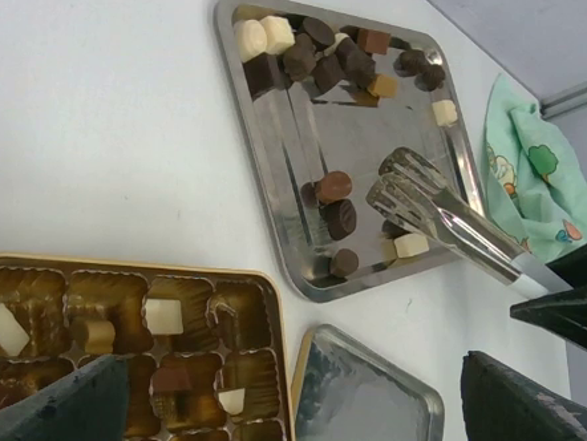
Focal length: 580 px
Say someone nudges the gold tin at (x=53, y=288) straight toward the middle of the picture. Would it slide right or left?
right
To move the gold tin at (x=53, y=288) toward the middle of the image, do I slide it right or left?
right
